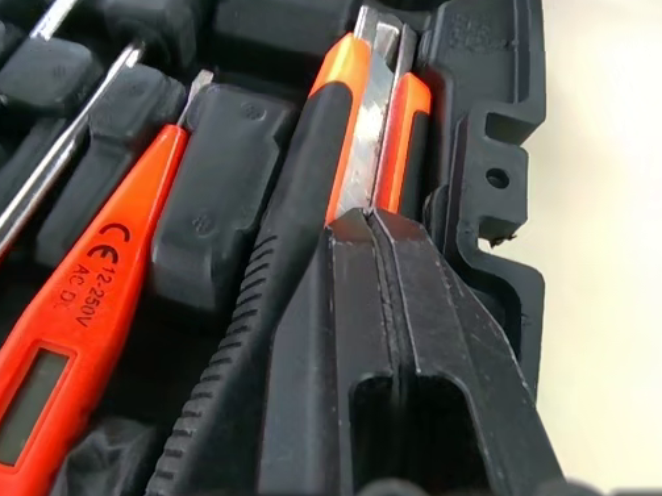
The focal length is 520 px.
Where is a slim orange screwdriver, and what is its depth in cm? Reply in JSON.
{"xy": [69, 319], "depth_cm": 8.6}
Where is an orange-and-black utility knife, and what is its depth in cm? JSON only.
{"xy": [358, 132], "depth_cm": 11.0}
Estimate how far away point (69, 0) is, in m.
0.128
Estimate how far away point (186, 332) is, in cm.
9.8
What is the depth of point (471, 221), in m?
0.098
